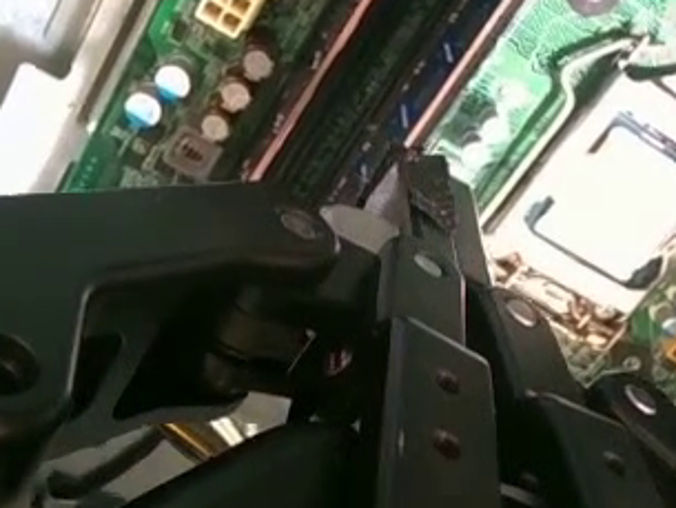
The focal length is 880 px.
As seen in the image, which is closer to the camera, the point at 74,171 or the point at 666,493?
the point at 666,493

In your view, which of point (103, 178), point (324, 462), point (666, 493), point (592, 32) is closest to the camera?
point (324, 462)

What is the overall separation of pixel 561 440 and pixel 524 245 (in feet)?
0.440

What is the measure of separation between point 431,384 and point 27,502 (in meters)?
0.039

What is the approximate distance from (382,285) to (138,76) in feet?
0.377

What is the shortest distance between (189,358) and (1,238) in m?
0.030

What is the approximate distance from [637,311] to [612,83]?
6.6 centimetres

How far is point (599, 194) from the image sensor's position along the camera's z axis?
0.696 ft

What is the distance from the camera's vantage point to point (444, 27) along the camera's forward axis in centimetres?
18.1

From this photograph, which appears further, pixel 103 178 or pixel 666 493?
pixel 103 178

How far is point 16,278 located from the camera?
0.262 feet

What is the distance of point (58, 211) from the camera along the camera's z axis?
0.300ft

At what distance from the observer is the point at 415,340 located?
97mm

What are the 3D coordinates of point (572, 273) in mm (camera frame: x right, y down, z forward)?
(61, 5, 224)

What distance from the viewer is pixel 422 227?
13.8cm

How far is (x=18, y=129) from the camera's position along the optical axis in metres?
0.219

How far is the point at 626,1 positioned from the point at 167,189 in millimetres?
131

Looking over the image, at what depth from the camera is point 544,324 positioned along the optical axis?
0.124m

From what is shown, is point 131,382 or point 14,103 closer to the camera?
point 131,382

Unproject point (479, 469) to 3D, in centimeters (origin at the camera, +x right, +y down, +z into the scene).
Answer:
(1.3, 2.0, 8.1)

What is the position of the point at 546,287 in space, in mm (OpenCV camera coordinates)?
(55, 9, 228)

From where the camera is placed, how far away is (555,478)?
0.089m

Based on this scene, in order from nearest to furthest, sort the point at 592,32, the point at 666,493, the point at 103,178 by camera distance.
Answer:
the point at 666,493, the point at 592,32, the point at 103,178
